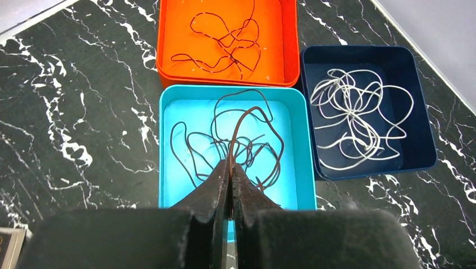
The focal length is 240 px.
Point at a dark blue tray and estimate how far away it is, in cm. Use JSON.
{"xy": [389, 61], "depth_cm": 38.8}
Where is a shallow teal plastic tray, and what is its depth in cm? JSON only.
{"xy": [187, 102], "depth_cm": 34.2}
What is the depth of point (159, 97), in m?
0.34
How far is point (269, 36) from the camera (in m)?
0.38
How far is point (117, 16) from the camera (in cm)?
35.0
